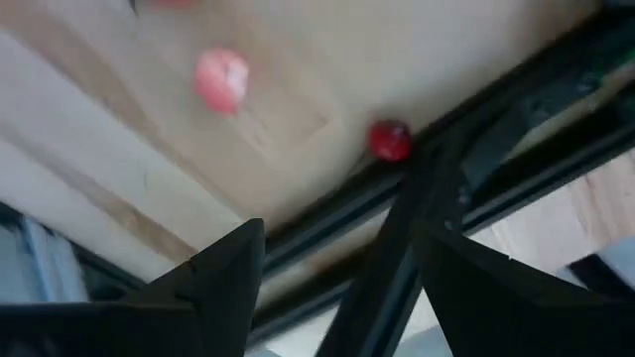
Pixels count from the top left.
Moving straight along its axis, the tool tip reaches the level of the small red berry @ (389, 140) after 6.7 cm.
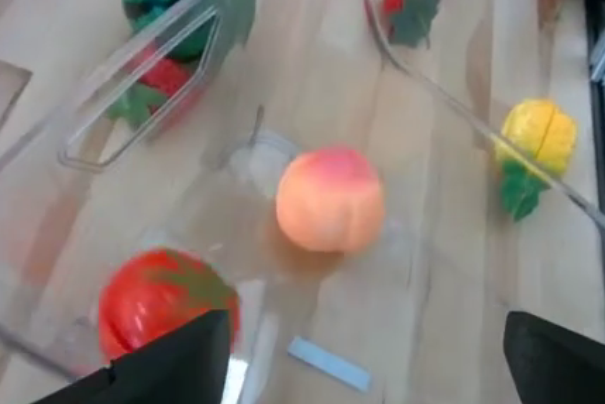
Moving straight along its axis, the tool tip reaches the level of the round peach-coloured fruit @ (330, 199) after 10.5 cm.
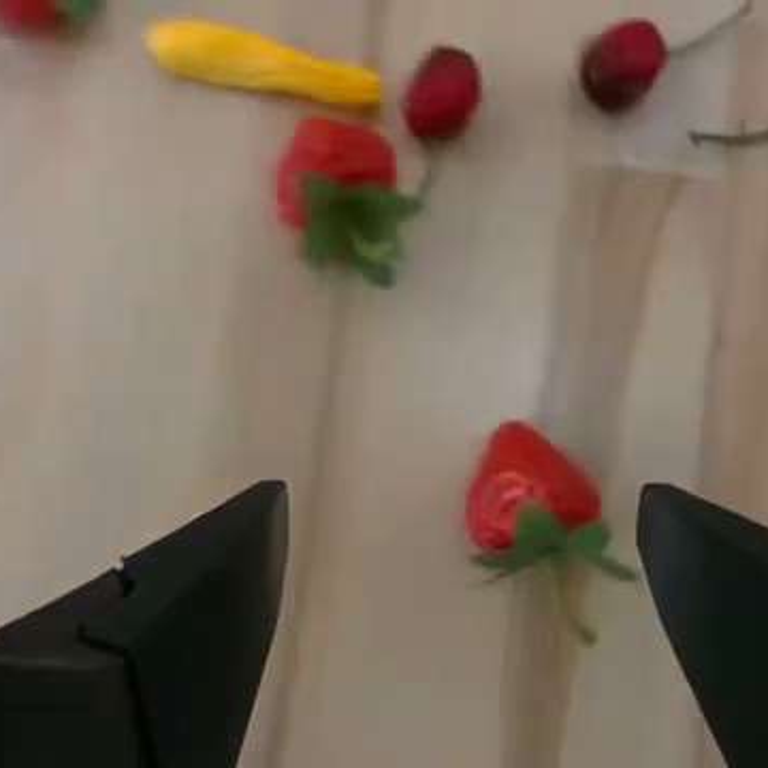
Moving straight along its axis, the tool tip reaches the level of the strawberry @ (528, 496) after 4.1 cm.
